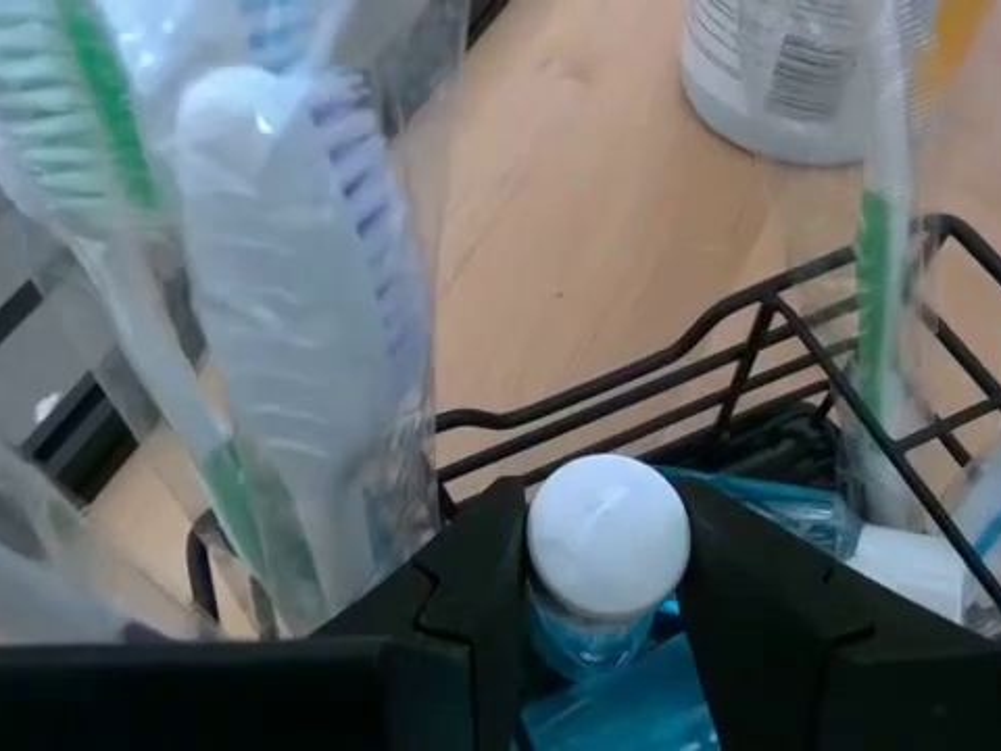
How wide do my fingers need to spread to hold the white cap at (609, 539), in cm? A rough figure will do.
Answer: 2 centimeters
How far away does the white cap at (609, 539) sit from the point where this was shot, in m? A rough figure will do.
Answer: 0.09 meters
